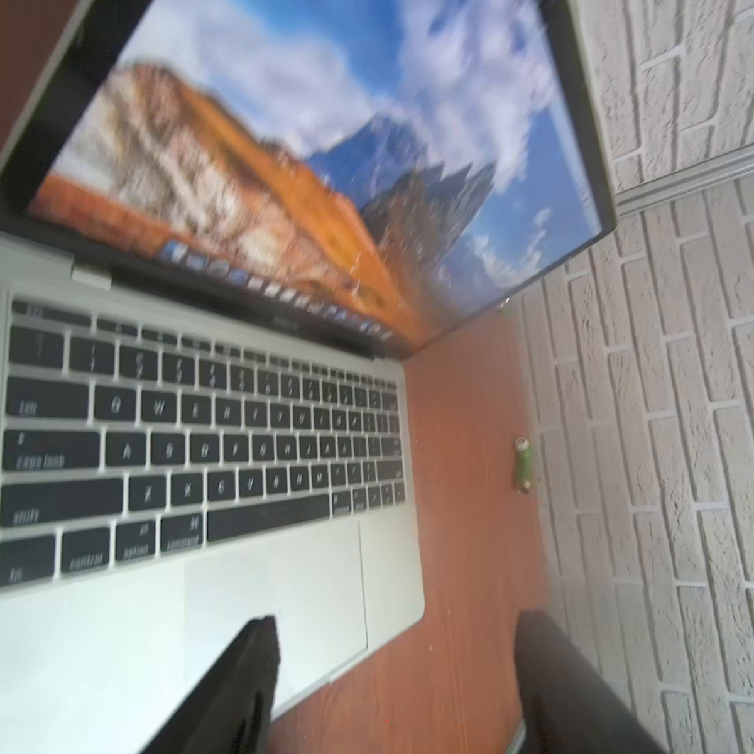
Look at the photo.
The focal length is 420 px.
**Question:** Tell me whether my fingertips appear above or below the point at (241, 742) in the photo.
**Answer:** above

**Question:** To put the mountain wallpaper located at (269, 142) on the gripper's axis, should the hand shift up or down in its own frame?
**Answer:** up

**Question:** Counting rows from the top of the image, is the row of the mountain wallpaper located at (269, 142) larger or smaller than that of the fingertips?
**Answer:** smaller

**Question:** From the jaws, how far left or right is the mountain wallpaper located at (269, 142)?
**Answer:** 51 millimeters left

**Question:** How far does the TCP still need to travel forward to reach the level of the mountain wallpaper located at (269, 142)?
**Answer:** 123 millimeters

